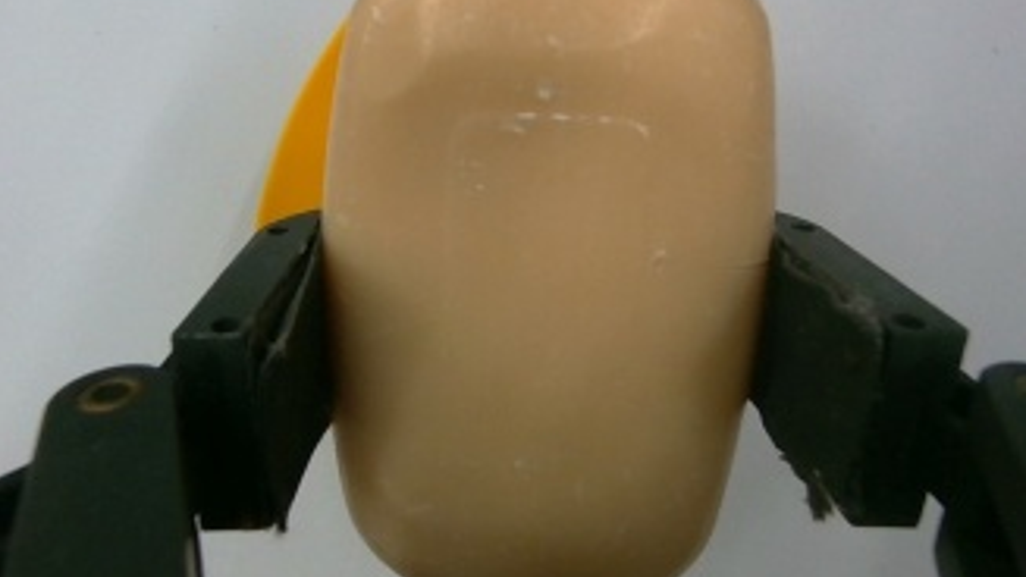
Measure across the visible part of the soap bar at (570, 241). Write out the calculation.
True span ~ 5.6 cm
Opposite edges: (324, 241), (767, 241)
Span in the image = 767 - 324 = 443 px
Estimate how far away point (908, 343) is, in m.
0.066
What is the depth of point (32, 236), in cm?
23.7
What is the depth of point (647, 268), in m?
0.079
